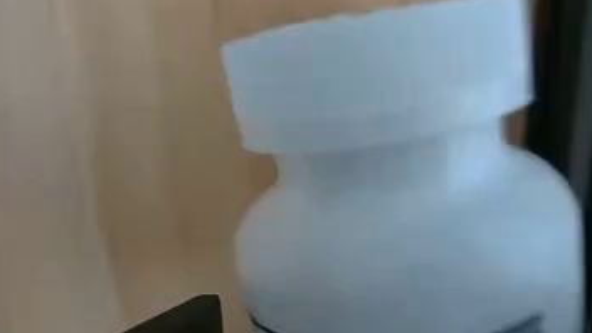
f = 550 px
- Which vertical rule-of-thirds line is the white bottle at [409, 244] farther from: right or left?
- left
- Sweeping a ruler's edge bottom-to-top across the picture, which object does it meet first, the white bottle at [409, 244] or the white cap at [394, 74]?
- the white bottle
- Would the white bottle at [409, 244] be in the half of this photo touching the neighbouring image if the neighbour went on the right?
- yes
